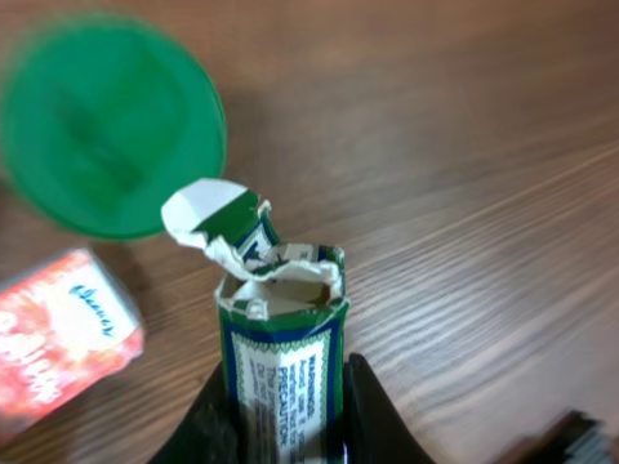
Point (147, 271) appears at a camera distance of 21.3 centimetres.
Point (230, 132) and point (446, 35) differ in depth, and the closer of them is point (230, 132).
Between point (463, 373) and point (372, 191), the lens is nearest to point (372, 191).
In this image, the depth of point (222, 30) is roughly 21.9 centimetres.
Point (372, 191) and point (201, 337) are 13.7 centimetres apart.
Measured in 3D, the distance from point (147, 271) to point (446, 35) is 24.5 centimetres.
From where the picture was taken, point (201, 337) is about 22.9 centimetres away.
